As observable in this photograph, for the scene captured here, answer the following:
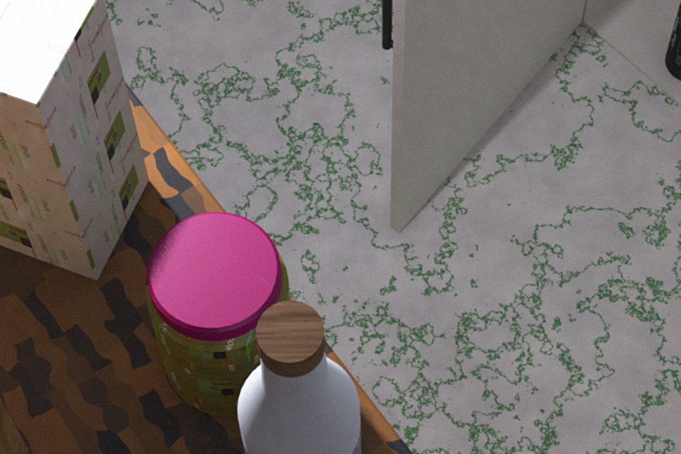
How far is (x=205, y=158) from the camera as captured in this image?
2141mm

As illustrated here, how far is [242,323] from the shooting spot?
0.866 metres

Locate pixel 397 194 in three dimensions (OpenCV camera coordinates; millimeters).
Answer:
(68, -38, 2001)

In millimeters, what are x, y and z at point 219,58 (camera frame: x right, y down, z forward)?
(-159, -222, 2210)

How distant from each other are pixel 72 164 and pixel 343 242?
1186mm

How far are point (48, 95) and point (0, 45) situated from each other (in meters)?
0.037

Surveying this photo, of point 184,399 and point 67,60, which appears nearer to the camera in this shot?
point 67,60

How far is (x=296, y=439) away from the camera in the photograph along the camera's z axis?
79.5 cm

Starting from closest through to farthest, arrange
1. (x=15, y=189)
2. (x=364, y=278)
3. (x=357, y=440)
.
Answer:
(x=357, y=440) → (x=15, y=189) → (x=364, y=278)

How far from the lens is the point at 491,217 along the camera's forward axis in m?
2.094

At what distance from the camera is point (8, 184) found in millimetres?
933

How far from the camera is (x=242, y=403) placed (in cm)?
81.5

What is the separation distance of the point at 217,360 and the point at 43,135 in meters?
0.149

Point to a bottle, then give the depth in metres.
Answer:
(297, 389), 0.762 metres

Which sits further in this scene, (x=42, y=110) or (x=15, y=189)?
(x=15, y=189)

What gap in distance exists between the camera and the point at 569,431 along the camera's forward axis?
1.962 metres

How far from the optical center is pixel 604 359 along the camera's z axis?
200.3 cm
